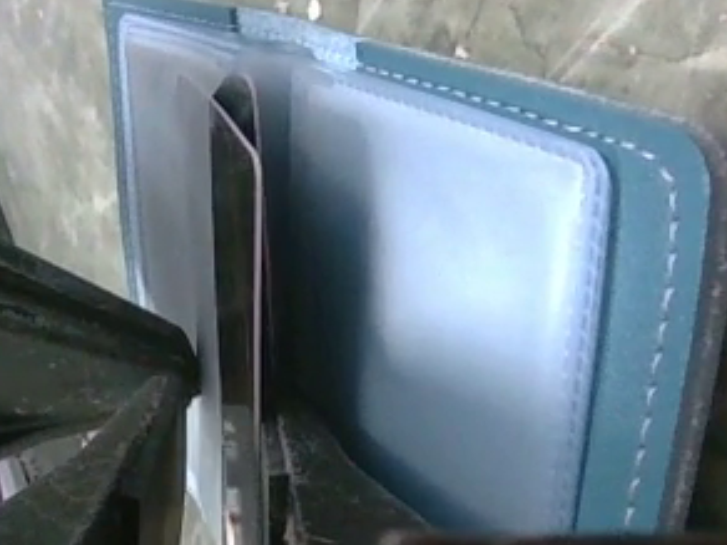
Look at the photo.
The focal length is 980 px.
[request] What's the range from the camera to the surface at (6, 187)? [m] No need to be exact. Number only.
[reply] 0.38
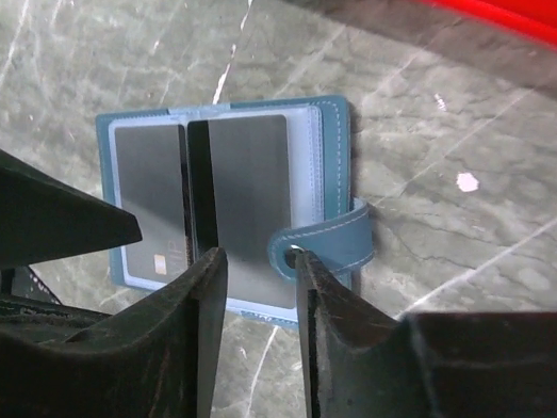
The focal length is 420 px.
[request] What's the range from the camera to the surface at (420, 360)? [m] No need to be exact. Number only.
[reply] 0.03
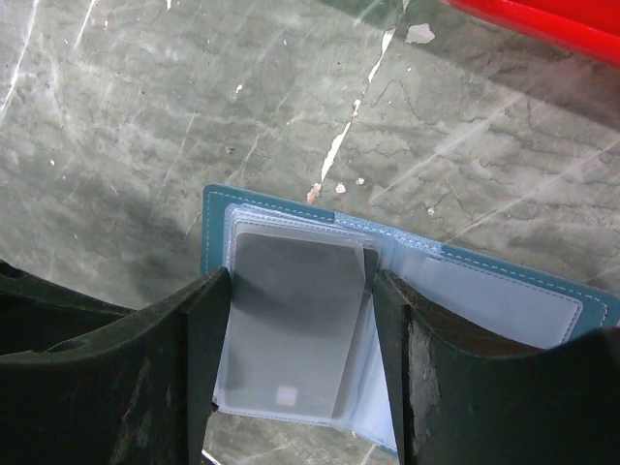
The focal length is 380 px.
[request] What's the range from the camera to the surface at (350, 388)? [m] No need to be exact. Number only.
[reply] 0.16
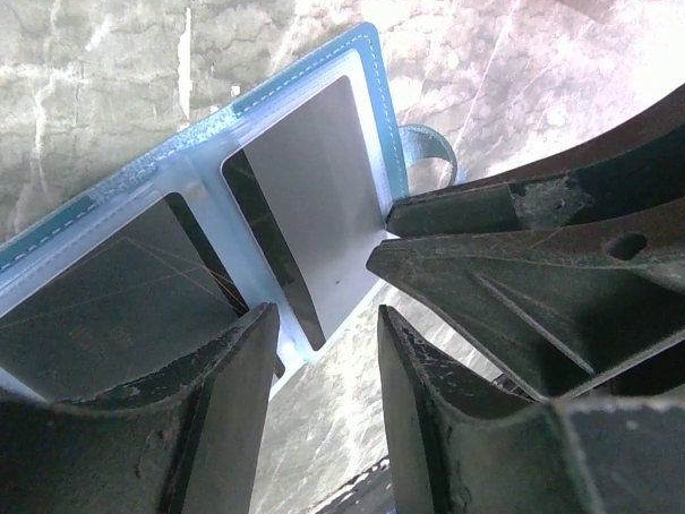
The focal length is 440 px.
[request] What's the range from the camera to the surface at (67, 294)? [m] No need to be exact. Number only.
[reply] 0.10
